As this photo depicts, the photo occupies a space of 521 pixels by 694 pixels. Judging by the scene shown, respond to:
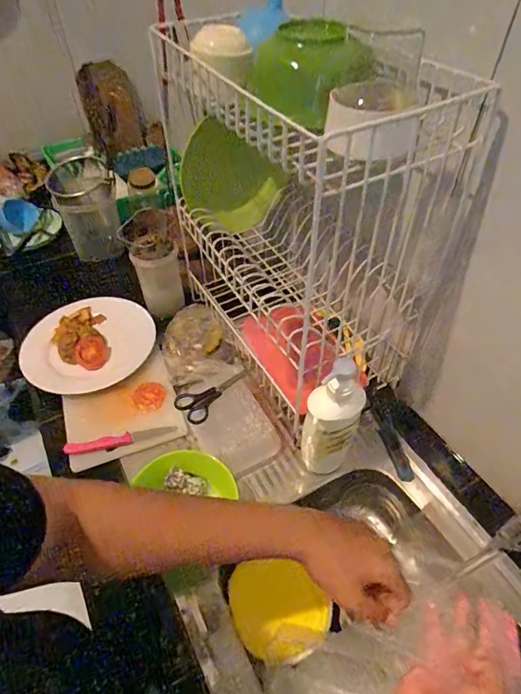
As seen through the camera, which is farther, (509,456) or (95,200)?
(95,200)

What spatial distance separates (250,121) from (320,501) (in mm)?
546

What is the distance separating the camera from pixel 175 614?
21.34 inches

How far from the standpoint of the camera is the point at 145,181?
3.284ft

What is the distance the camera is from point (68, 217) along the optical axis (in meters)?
1.040

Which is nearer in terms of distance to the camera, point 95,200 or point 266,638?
point 266,638

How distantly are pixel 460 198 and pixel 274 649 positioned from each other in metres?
0.644

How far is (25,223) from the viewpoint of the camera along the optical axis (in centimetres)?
114.3

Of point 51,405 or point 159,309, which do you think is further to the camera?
point 159,309

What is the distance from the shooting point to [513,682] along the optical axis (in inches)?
15.44

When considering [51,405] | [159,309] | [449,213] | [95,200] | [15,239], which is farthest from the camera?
[15,239]

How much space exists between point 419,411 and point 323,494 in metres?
0.224

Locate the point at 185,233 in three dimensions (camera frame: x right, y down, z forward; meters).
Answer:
(-0.146, -0.221, 0.836)

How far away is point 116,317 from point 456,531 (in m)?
0.741

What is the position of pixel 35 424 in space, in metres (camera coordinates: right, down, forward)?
(-0.407, 0.139, 0.775)

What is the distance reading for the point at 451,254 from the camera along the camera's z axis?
0.571 metres

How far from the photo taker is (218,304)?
0.908 metres

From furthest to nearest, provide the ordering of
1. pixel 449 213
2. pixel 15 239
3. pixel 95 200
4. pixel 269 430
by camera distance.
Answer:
1. pixel 15 239
2. pixel 95 200
3. pixel 269 430
4. pixel 449 213

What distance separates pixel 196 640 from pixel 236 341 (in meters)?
0.463

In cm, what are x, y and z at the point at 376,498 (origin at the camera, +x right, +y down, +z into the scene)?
(17.9, 23.5, 66.3)

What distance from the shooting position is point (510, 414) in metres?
0.708

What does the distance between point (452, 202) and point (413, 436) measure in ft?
1.335

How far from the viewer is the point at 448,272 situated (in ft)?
1.948
